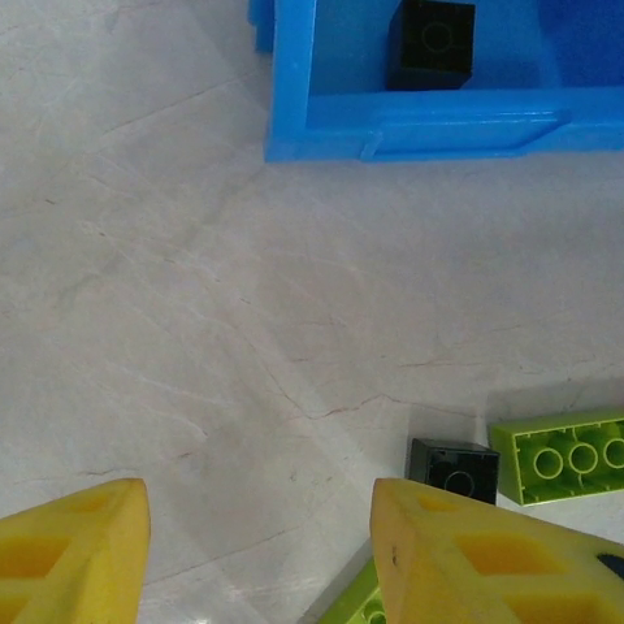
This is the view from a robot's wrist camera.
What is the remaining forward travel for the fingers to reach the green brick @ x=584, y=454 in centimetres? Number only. 10.5
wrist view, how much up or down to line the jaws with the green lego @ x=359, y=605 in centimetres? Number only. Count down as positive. +13.4
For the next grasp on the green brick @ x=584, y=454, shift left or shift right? right
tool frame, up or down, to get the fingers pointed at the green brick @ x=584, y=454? down
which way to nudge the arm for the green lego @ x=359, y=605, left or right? right
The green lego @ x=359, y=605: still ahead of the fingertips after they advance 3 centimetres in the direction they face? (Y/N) Y
